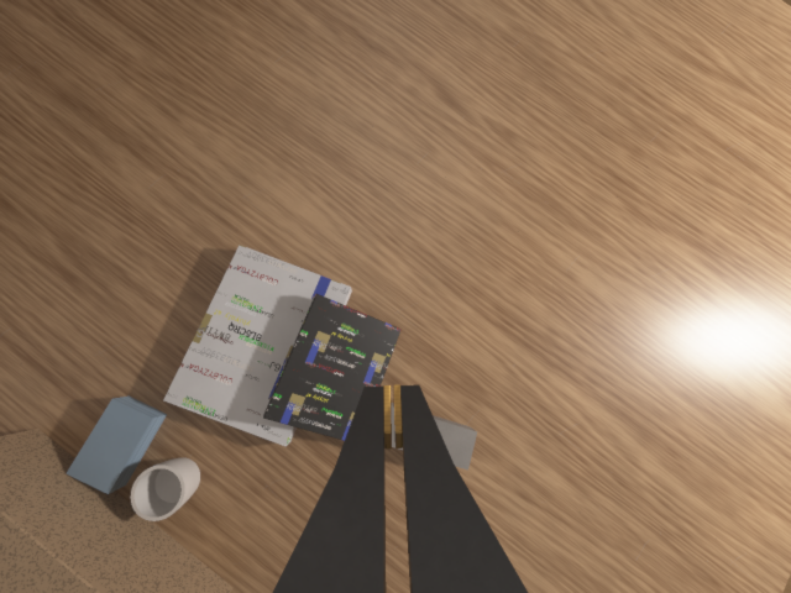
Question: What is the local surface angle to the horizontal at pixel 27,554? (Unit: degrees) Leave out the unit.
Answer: 0

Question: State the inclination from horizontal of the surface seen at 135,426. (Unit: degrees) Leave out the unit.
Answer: 0

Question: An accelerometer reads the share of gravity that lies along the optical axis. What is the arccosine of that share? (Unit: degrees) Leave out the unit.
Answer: 11

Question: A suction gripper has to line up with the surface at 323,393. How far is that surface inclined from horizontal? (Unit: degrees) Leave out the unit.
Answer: 19

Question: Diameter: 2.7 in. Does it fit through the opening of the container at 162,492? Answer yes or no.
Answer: No

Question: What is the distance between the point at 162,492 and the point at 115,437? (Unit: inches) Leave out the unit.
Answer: 2.2

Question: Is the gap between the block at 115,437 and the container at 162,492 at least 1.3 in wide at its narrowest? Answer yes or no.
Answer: No

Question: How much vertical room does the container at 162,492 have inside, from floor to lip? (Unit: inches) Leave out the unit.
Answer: 0.8

